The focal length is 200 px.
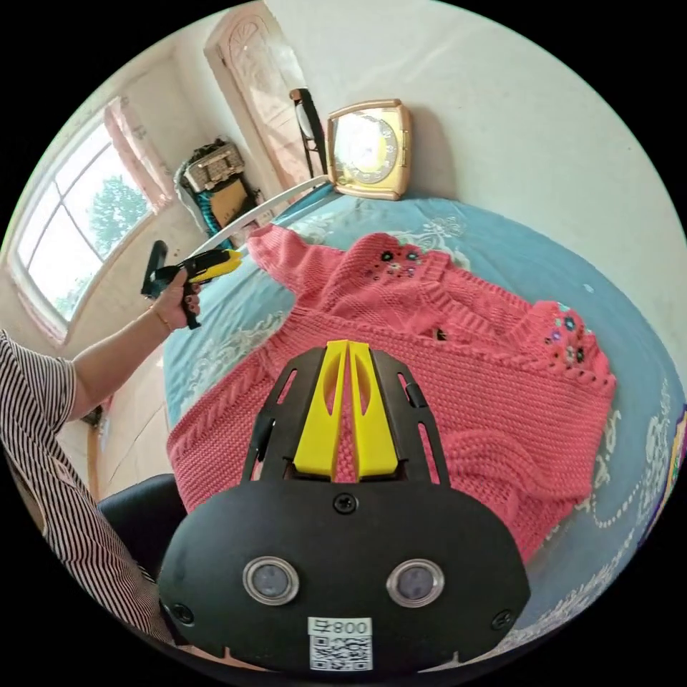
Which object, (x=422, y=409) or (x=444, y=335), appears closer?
(x=422, y=409)

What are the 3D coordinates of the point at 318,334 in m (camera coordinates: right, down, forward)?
(-0.041, -0.022, 0.289)

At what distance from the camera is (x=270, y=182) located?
1314mm

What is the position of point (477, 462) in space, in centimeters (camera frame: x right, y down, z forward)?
(12.9, 11.0, 15.2)

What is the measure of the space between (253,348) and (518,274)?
0.535m

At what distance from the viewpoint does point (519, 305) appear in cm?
25.1

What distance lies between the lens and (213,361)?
369 millimetres

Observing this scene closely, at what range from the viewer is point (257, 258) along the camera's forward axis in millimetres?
518

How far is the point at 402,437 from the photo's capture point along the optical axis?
0.068m

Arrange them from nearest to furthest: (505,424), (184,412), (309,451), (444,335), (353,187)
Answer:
1. (309,451)
2. (505,424)
3. (444,335)
4. (184,412)
5. (353,187)

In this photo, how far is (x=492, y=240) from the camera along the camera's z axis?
348 millimetres

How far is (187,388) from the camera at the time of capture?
0.351m

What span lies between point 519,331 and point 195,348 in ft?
2.137

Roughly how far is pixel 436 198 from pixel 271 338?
647 mm

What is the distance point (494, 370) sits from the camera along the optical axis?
0.662 ft

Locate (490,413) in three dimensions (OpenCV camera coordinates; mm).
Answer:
(164, 72, 185)

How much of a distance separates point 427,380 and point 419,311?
11.8 centimetres

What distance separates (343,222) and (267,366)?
1.594ft

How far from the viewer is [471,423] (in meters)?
0.187

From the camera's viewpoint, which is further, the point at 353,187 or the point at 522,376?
the point at 353,187

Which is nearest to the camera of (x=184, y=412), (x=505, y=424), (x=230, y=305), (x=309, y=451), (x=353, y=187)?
(x=309, y=451)

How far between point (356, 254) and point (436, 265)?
0.150m

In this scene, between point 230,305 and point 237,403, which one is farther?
point 230,305
